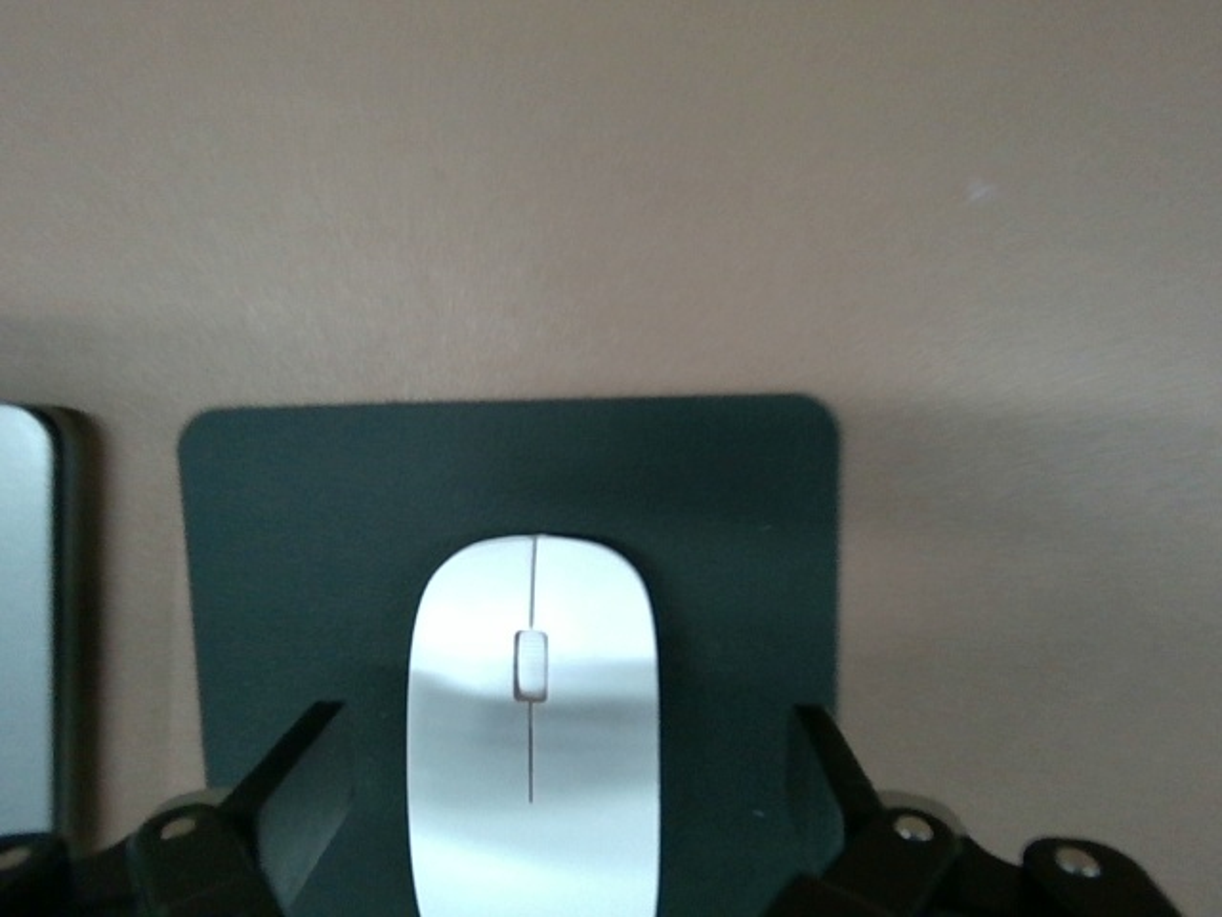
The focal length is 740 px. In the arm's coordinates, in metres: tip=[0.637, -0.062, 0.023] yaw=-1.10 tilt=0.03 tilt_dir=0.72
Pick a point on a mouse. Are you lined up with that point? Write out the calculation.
Mouse: at (535, 726)
Spot straight below the gripper: (571, 742)
Error right in the picture ≈ -0.008 m
Error up in the picture ≈ 0.004 m
Picture right, in the arm's axes = (cos(yaw), sin(yaw)) = (cos(-1.10), sin(-1.10)) = (0.454, -0.891)
Picture up, in the arm's axes = (-sin(yaw), cos(yaw)) = (0.891, 0.454)
Move = error right × picture right + error up × picture up = -0.008 × (0.454, -0.891) + 0.004 × (0.891, 0.454) = (0.000, 0.009) m
Goal = tip + move = (0.637, -0.062) + (0.000, 0.009) = (0.637, -0.053) m
Distance to move = √(0.000² + 0.009²) = 0.009 m
Lined up (within 0.02 m)? 0.009 < 0.02, so yes
